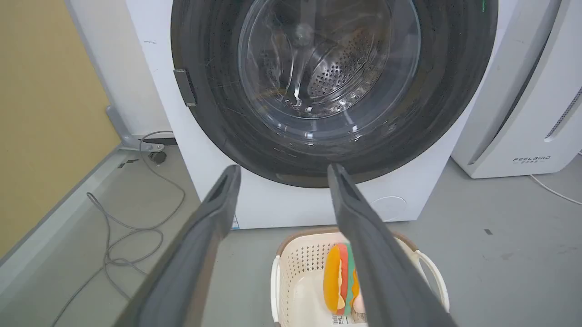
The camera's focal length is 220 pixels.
Checking: how far is the spot at (188, 42) from my camera right now, in meters? 0.333
The spot at (456, 273) is how far from the camera, in meters? 0.558
Camera distance of the spot at (136, 237), in meters? 0.699
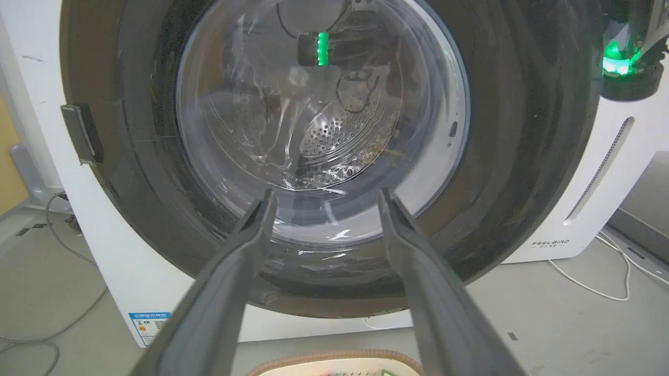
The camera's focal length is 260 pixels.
Checking: how far is the spot at (587, 262) from my camera right now, in meters? 0.844
The spot at (408, 189) is how far from the camera, in meters? 0.392
Camera distance of the spot at (274, 168), in meters? 0.371
